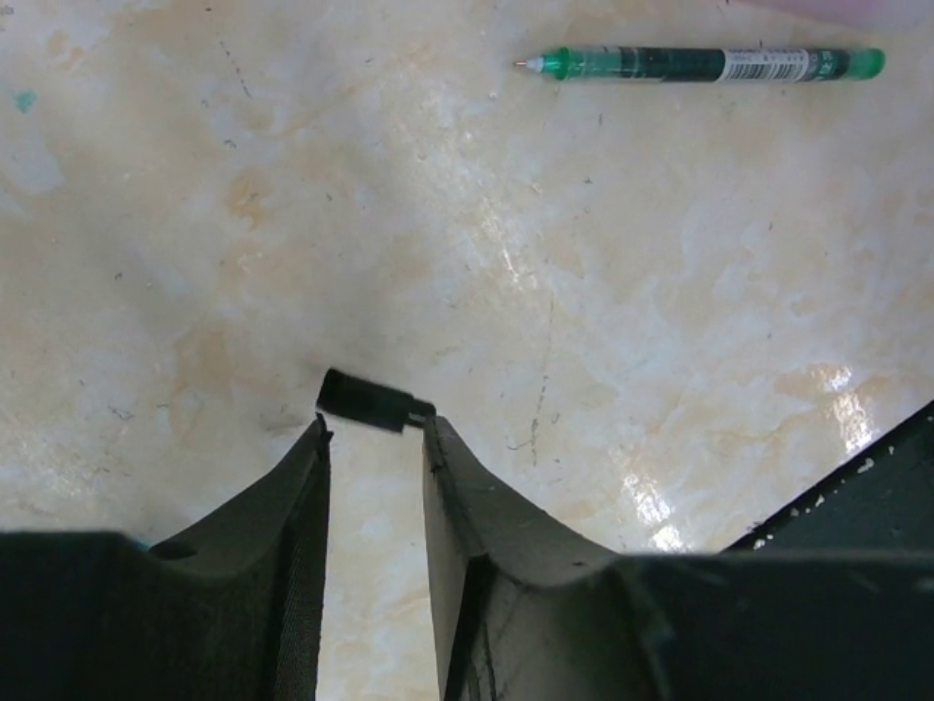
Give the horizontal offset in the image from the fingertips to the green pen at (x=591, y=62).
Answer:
6.0 centimeters to the right.
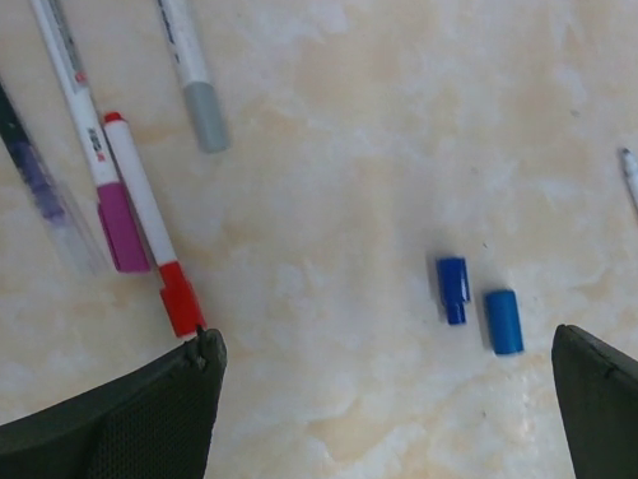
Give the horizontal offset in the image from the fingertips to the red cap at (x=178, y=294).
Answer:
9.5 centimeters to the left.
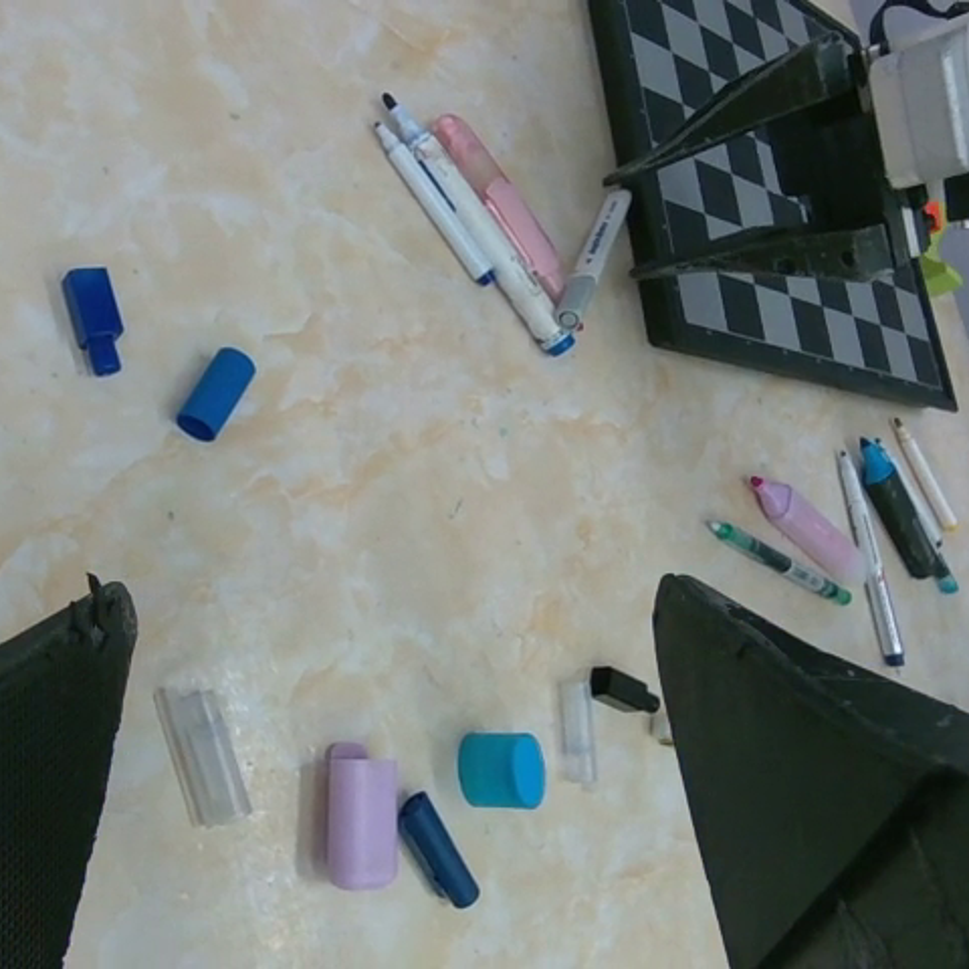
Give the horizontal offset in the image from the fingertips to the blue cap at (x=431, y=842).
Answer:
1.1 centimeters to the right.
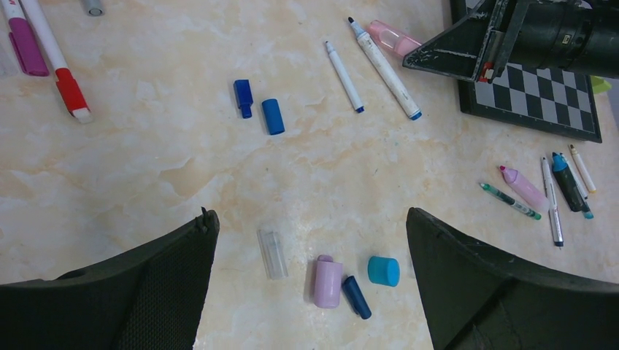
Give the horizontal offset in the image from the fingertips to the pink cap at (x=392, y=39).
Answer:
9.2 centimeters to the right.
